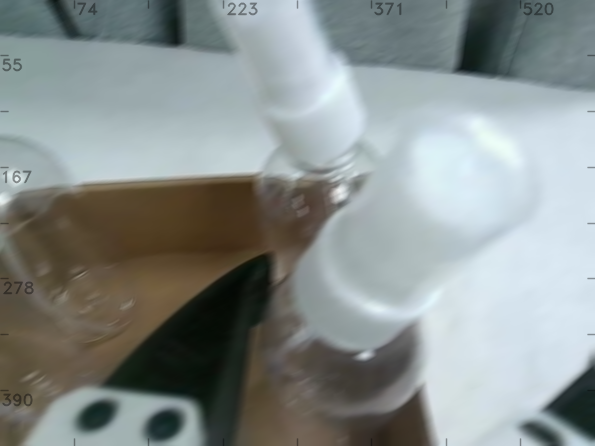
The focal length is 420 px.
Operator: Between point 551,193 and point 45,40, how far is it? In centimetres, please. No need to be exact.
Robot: 41 centimetres.
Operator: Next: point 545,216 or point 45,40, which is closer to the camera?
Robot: Point 545,216.
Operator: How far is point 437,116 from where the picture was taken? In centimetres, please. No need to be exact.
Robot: 29 centimetres.
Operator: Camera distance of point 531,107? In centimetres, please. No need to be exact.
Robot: 30 centimetres.
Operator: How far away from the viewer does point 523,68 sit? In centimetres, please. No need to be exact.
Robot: 32 centimetres.
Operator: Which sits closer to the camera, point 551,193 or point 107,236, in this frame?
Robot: Point 107,236.
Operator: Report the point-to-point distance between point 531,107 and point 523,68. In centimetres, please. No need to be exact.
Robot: 4 centimetres.
